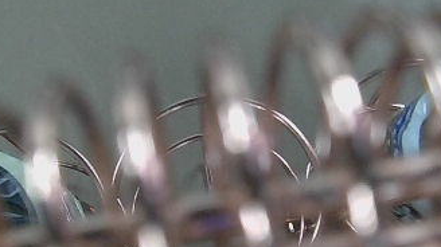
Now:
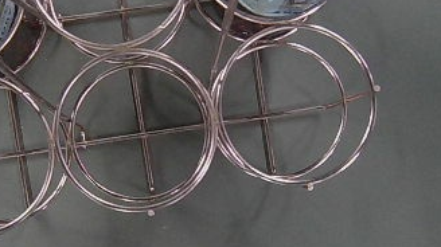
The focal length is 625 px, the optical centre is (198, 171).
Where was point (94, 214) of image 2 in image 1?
out of view
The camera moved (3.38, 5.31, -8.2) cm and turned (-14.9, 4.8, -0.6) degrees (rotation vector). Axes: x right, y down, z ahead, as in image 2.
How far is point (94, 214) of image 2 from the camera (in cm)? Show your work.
Match in image 1: out of view, so can't triangulate
Depth by eye ≈ 44.4 cm
